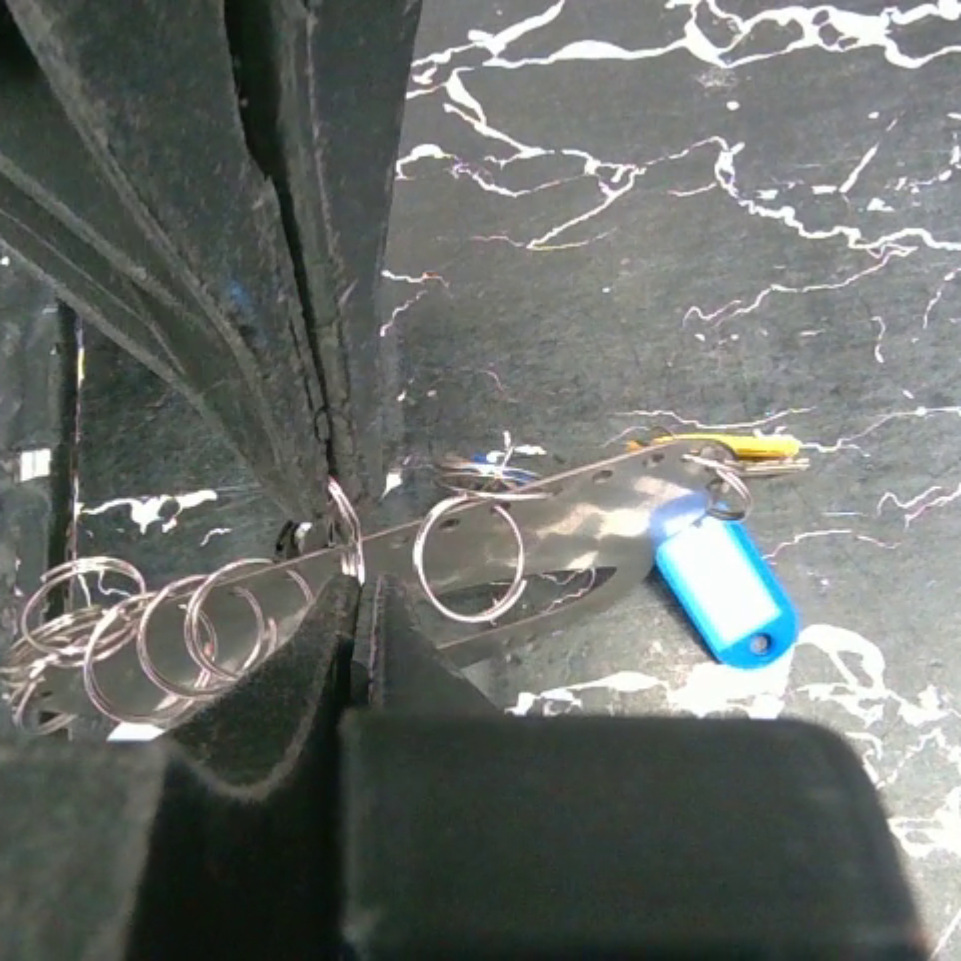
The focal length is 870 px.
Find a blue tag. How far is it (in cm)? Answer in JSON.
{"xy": [715, 571], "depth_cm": 21.3}
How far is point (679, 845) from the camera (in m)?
0.031
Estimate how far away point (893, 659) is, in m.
0.211
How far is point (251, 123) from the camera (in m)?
0.094
